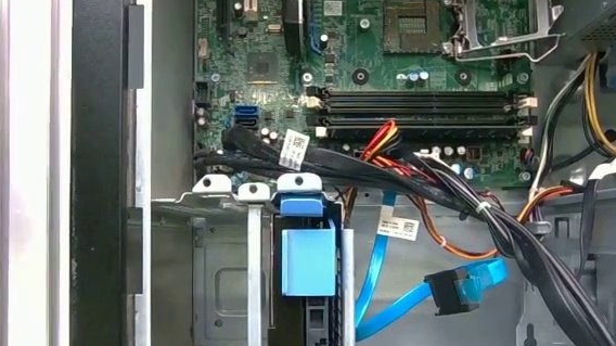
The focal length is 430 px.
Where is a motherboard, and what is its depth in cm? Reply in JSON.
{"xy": [325, 49], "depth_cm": 31.3}
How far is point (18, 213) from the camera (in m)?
0.33
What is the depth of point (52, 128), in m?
0.33
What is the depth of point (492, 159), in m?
0.31
